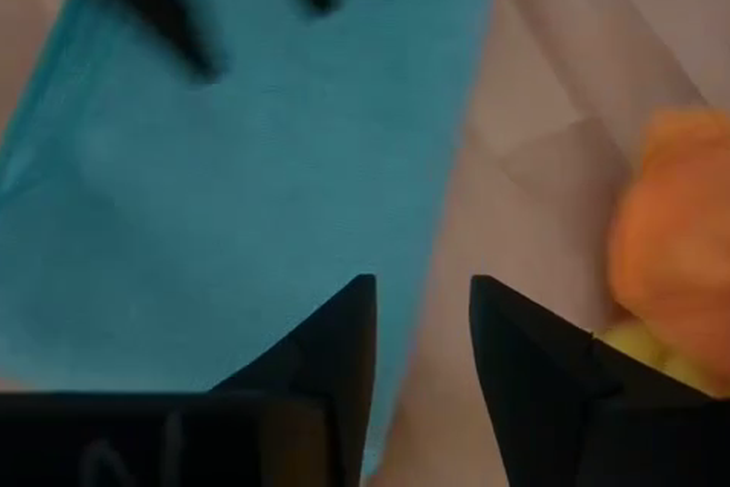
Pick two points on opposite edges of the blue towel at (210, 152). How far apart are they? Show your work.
Actual size: about 16.2 cm
Edge pixels: (21, 104), (440, 210)
Apparent size = sqrt((440 - 21)^2 + (210 - 104)^2) = 432 px
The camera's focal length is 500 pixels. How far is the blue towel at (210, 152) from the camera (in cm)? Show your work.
Depth = focal length * actual size / apparent size = 500 * 16.2 / 432 = 18.8 cm
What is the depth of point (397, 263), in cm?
17.6
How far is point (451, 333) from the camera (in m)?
0.170
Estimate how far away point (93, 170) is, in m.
0.178
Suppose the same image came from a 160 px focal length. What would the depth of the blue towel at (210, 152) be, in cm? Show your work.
Depth = focal length * actual size / apparent size = 160 * 16.2 / 432 = 6.0 cm
